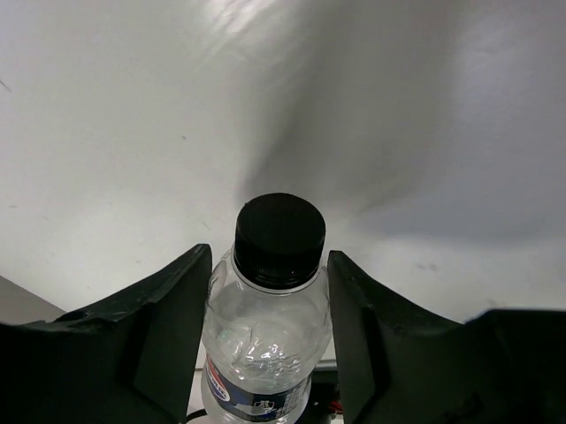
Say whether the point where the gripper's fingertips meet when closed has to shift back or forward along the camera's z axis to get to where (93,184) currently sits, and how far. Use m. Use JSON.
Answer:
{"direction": "forward", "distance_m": 0.038}

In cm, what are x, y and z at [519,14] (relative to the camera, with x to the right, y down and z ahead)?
(5.8, -4.9, 8.4)

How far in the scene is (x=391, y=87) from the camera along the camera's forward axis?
105mm

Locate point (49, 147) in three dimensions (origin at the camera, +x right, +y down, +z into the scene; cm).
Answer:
(-11.8, -3.5, 17.4)

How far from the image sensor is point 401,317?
74mm

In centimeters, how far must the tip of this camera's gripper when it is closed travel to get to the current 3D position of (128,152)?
8.0

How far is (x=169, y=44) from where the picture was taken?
115 millimetres

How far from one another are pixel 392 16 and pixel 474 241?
0.10 m

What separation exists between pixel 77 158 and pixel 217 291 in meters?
0.11

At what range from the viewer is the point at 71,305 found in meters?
0.36

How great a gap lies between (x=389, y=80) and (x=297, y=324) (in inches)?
3.44

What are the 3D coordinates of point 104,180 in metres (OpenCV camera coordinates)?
(-0.094, -0.018, 0.182)

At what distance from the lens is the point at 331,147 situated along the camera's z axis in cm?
12.8

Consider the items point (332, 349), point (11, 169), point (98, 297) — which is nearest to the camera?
point (11, 169)

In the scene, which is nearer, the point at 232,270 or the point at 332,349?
the point at 232,270

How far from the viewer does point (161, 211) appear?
0.19 meters

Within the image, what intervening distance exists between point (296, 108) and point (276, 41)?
0.075ft

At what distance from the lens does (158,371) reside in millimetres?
88

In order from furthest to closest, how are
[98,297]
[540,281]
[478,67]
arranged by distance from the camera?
[98,297], [540,281], [478,67]

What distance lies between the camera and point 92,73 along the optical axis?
13.2 cm

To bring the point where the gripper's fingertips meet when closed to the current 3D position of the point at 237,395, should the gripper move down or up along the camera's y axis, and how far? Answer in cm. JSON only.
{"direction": "down", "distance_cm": 5.5}

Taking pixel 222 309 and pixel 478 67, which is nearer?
pixel 478 67

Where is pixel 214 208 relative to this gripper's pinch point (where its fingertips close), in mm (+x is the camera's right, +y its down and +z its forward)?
(-28, -20, 24)

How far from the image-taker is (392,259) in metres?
0.17

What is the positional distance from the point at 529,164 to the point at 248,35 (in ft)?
0.32

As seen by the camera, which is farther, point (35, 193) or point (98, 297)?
point (98, 297)

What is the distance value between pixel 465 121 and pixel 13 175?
0.24m
